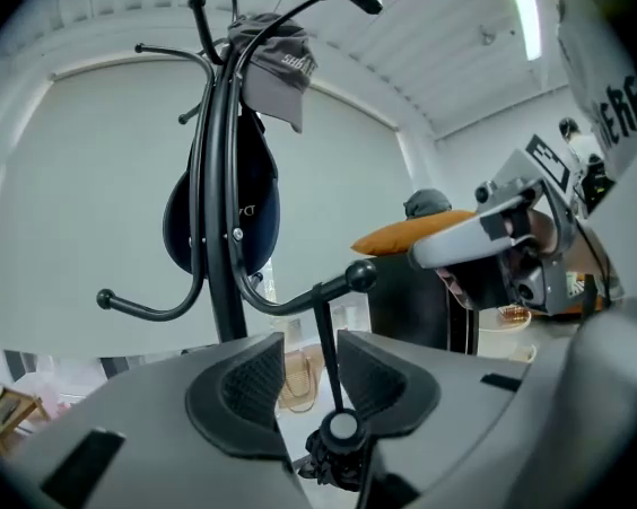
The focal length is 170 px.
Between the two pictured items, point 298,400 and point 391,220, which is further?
point 391,220

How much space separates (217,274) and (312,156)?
1112mm

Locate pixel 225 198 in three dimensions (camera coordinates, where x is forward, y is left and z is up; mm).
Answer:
(152, 93, 57)

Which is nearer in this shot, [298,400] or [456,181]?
[298,400]

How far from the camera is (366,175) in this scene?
1317 millimetres

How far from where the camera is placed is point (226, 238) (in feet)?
0.495

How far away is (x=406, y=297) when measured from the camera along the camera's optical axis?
634 mm

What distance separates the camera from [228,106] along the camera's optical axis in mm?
160

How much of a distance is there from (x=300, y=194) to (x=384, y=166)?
3.523 ft

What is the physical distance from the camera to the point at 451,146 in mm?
2131

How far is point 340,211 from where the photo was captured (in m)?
1.095

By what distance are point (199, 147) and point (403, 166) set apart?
2183mm

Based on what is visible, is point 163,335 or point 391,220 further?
point 391,220

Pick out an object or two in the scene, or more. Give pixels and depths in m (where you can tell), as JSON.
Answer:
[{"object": "folded black umbrella", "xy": [338, 453]}, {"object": "ball-ended hook", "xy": [360, 274], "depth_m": 0.100}, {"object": "thin black strap", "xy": [324, 342]}]

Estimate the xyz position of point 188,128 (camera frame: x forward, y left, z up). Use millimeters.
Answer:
(623, 673, 664)

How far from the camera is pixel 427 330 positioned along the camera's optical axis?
1.835 ft

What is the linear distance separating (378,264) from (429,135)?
2.853 metres

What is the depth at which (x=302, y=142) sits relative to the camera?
1.004m
